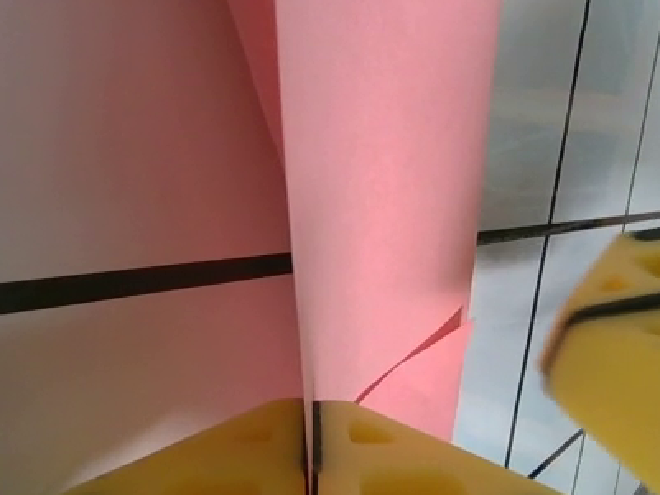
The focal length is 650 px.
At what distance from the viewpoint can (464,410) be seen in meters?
0.195

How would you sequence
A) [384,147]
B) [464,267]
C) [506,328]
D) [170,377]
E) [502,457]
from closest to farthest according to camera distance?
[170,377]
[384,147]
[464,267]
[506,328]
[502,457]

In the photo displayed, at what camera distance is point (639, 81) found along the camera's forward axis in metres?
0.271

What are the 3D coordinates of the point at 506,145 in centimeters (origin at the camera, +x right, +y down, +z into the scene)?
(4.8, -2.8, 17.8)

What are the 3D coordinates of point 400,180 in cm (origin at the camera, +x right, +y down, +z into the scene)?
(1.5, -1.4, 13.6)

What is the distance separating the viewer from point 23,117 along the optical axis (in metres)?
0.072

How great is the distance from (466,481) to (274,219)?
0.177 feet

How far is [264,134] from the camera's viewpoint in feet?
0.339

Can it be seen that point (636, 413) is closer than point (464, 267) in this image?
Yes

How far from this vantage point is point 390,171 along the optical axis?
5.22 inches

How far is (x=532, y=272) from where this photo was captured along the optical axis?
0.216 m

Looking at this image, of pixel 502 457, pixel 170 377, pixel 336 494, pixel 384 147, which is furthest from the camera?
pixel 502 457

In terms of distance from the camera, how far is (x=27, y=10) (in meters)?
0.069

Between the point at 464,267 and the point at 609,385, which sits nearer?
the point at 609,385

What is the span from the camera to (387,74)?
124 millimetres

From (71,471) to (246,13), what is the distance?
0.226 feet

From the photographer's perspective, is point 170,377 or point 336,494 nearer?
point 336,494

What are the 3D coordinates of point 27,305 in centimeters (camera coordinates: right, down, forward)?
(-3.7, 0.7, 7.8)

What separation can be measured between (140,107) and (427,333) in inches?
3.93

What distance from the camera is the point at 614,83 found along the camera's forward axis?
0.245 meters

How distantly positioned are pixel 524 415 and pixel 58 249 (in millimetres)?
200

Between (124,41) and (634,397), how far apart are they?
9.7 centimetres

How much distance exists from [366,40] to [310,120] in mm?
20
